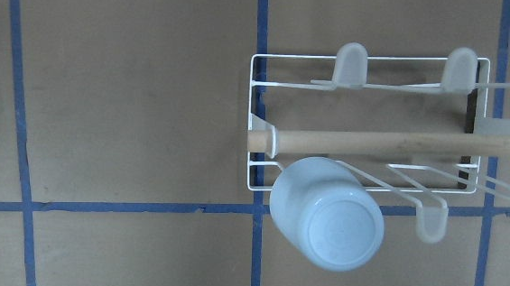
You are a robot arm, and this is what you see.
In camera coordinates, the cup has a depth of twenty-seven centimetres.
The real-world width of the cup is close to six centimetres.
